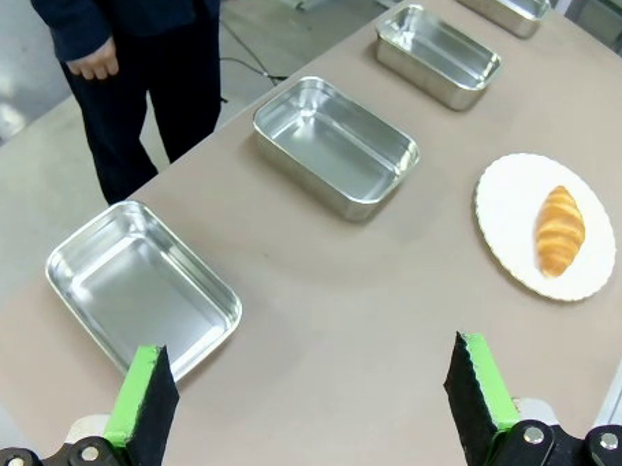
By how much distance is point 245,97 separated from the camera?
1873 millimetres

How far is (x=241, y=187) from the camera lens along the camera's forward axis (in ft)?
1.90

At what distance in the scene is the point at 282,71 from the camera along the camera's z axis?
1.97 metres

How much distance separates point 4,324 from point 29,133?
1494mm

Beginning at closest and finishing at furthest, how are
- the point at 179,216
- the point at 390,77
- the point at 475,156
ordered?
the point at 179,216 → the point at 475,156 → the point at 390,77

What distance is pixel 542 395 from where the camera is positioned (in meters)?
0.50

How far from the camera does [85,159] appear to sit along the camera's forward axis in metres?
1.63

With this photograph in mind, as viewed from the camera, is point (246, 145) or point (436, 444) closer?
point (436, 444)

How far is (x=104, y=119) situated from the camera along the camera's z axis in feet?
3.20

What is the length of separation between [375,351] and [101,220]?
0.32 metres

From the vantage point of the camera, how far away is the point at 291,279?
53.2cm

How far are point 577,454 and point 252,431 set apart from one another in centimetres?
39.7

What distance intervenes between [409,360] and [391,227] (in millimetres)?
161

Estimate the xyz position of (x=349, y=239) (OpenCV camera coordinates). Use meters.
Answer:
(0.044, 0.008, 0.567)

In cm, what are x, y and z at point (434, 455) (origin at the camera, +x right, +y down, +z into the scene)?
(12.7, 22.4, 45.7)

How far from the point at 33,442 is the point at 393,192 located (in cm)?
49.4

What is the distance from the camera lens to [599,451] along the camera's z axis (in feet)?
0.28

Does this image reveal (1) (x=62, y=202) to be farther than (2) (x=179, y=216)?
Yes

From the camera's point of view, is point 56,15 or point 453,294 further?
point 56,15

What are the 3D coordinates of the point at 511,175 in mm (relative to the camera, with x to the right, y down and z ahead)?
(277, -78, 643)

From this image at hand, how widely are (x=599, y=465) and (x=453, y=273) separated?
0.49 meters

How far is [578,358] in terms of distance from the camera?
533 millimetres

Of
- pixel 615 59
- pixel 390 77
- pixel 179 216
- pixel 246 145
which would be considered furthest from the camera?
pixel 615 59
